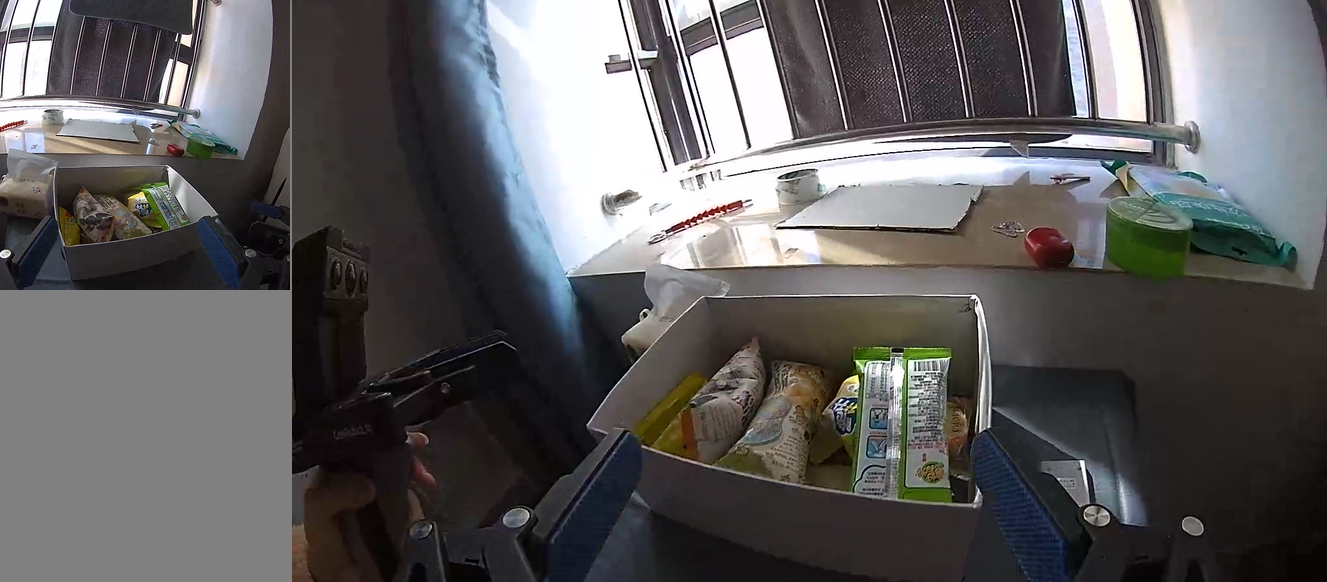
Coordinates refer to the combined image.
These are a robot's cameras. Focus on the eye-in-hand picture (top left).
the point at (243, 131) depth from viewpoint: 27.8 inches
the stone windowsill located at (88, 145) depth from viewpoint: 18.3 inches
the point at (239, 230) depth from viewpoint: 41.0 inches
the point at (98, 182) depth from viewpoint: 14.8 inches
the point at (62, 45) depth from viewpoint: 24.5 inches
the point at (195, 213) depth from viewpoint: 13.6 inches
